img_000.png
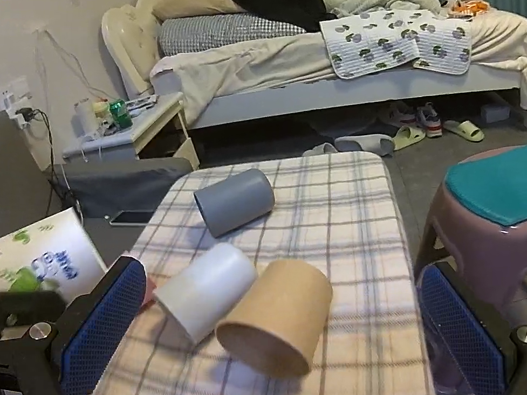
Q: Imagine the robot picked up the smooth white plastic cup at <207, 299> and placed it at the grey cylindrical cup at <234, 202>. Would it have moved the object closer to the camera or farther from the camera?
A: Farther.
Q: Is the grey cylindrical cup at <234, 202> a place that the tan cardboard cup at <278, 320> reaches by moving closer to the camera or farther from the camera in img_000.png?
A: Farther.
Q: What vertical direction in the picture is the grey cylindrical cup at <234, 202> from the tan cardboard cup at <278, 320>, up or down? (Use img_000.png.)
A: Up.
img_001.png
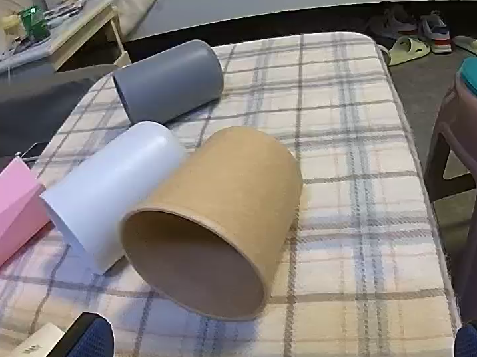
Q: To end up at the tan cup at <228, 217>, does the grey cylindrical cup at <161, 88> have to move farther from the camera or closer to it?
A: Closer.
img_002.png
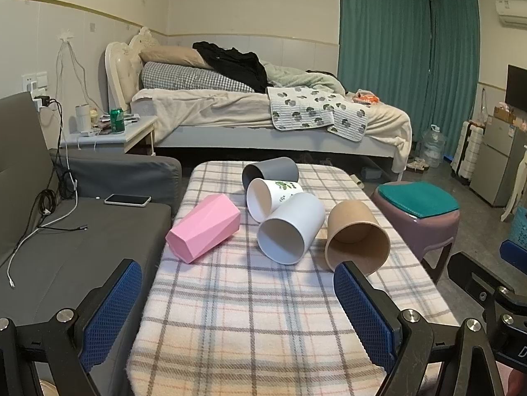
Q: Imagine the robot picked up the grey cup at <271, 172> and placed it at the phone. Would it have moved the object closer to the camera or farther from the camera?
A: Farther.
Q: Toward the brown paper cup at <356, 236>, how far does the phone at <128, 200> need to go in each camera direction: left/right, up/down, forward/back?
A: Right 0.569 m, down 0.040 m, back 0.496 m.
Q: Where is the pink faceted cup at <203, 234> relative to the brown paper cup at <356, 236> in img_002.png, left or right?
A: Left.
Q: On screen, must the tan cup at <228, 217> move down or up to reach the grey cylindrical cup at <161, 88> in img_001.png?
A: Up.
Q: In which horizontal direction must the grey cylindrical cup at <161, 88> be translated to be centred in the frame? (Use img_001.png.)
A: Right.
